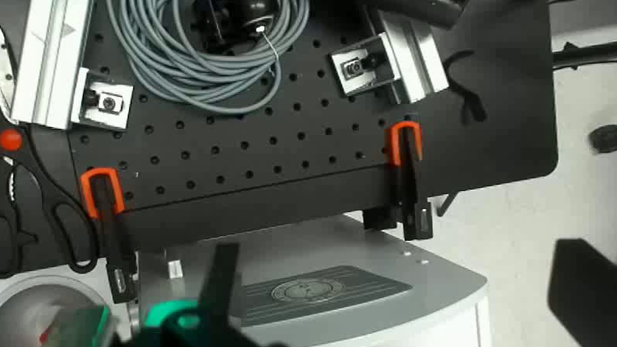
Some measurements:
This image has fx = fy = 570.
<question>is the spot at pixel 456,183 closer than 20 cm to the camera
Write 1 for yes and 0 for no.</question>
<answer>0</answer>
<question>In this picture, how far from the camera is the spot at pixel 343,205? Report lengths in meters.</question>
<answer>Approximately 0.524 m</answer>
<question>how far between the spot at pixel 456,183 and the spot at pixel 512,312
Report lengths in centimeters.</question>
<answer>Approximately 99.3 cm</answer>
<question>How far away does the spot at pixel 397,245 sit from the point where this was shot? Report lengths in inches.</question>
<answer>Approximately 21.4 in</answer>
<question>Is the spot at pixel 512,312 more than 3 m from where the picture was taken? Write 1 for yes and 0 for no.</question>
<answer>0</answer>
